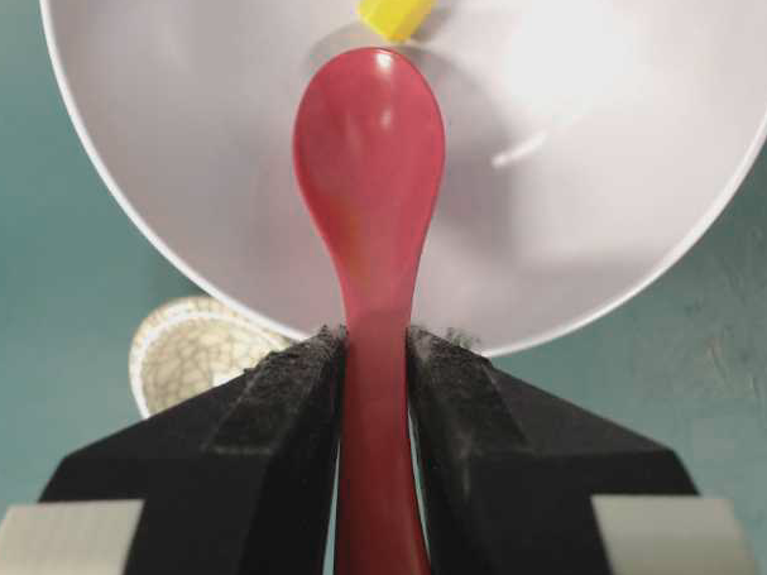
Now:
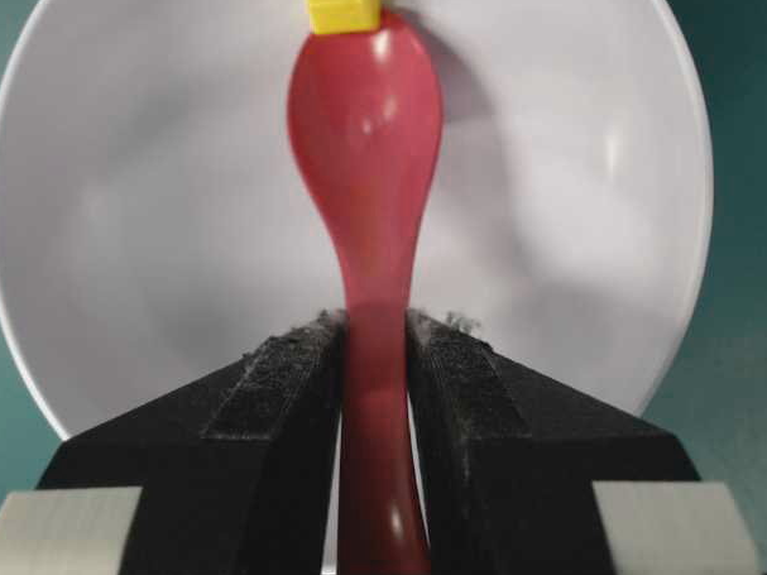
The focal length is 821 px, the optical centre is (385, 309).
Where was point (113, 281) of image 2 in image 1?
[160, 12]
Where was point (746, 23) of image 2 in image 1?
out of view
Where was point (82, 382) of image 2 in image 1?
[130, 128]
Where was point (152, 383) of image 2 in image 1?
[198, 131]
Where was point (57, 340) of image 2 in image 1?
[104, 80]
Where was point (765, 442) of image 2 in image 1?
out of view
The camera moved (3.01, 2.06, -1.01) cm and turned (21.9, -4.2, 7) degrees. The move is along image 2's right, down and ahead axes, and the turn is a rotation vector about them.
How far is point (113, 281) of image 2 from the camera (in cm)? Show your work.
Match in image 1: (160, 12)
Lens distortion: small
Without the rotation = (160, 12) rotated by (-21.9, 4.2, -7) degrees = (221, 363)
Parallax in x = 221 - 113 = 108 px
Pixels from centre = 221 - 385 = -164 px
Depth = (focal length * move right - pixels from centre * move ahead) / parallax = (821 * 3.01 - (-164) * (-1.01)) / 108 = (2471.21 - 165.64) / 108 = 2305.57 / 108 = 21.3 cm
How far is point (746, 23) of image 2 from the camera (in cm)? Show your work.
Match in image 1: out of view, so can't triangulate
Depth: about 21.9 cm
